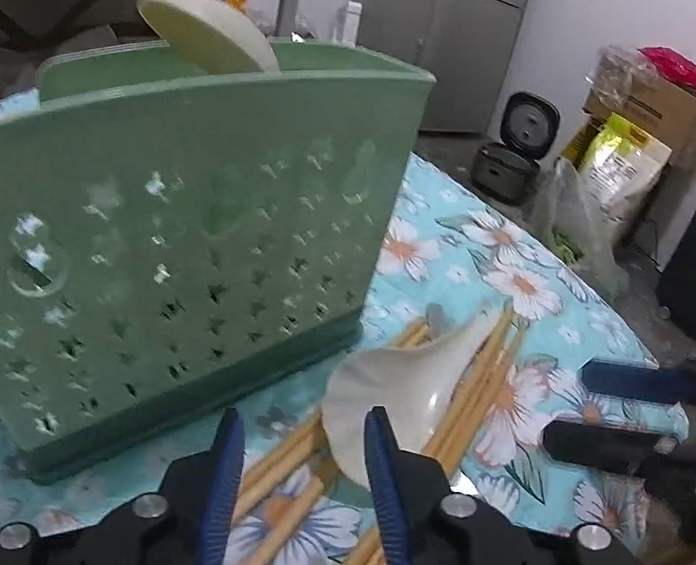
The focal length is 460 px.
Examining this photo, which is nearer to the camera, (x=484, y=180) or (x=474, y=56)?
(x=484, y=180)

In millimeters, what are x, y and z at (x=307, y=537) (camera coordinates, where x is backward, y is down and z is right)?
(-152, 95, -14)

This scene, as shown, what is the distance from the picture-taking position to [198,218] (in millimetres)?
131

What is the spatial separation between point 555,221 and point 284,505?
1.33m

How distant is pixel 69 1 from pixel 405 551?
72.64 inches

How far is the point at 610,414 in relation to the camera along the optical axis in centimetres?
24.1

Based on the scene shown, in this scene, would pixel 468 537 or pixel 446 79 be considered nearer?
pixel 468 537

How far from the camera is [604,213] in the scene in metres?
1.38

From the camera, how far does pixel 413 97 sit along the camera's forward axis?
0.16m

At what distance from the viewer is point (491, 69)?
6.684 ft

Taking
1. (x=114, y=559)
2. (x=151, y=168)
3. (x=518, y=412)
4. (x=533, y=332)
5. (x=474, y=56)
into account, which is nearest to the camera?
(x=114, y=559)

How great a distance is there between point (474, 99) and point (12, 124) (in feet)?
7.67

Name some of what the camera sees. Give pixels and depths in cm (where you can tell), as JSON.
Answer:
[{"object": "green caddy", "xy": [169, 253], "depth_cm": 13.0}, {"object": "white spoon", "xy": [375, 396]}, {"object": "chopsticks", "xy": [288, 523], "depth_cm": 15.2}]

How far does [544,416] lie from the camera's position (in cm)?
22.5

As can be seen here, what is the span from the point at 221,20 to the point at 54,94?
0.219 feet

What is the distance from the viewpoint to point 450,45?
5.973ft

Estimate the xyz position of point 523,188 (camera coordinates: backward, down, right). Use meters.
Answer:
(-1.664, -0.369, 0.684)

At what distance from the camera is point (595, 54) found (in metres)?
1.71
